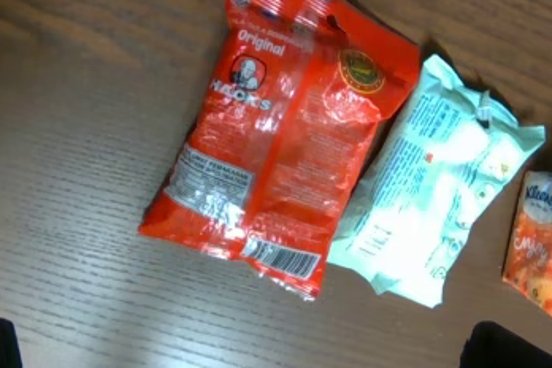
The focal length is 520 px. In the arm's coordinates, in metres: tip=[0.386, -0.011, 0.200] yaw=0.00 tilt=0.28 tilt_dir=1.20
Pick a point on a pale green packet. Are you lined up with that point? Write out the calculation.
Pale green packet: pixel (457, 151)
Where the gripper would land: (199, 166)
Gap right in the image: about 0.142 m
Gap up in the image: about 0.007 m
Image right, in the arm's axes = (cos(yaw), sin(yaw)) = (cos(0.00), sin(0.00)) = (1.000, 0.000)
Image up, in the arm's axes = (-sin(yaw), cos(yaw)) = (0.000, 1.000)
Move = gap right * image right + gap up * image up = 0.142 * (1.000, 0.000) + 0.007 * (0.000, 1.000) = (0.142, 0.007) m
Goal = tip + move = (0.386, -0.011) + (0.142, 0.007) = (0.528, -0.004) m
Distance to move = sqrt(0.142^2 + 0.007^2) = 0.142 m
Lined up (within 0.02 m)? 0.142 >= 0.02, so no
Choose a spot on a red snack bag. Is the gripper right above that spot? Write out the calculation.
Red snack bag: pixel (316, 72)
Where the gripper would land: (199, 166)
Gap right in the image: about 0.058 m
Gap up in the image: about 0.049 m
Image right, in the arm's axes = (cos(yaw), sin(yaw)) = (cos(0.00), sin(0.00)) = (1.000, 0.000)
Image up, in the arm's axes = (-sin(yaw), cos(yaw)) = (0.000, 1.000)
Move = gap right * image right + gap up * image up = 0.058 * (1.000, 0.000) + 0.049 * (0.000, 1.000) = (0.058, 0.049) m
Goal = tip + move = (0.386, -0.011) + (0.058, 0.049) = (0.444, 0.038) m
Distance to move = sqrt(0.058^2 + 0.049^2) = 0.076 m
Lined up (within 0.02 m)? 0.076 >= 0.02, so no
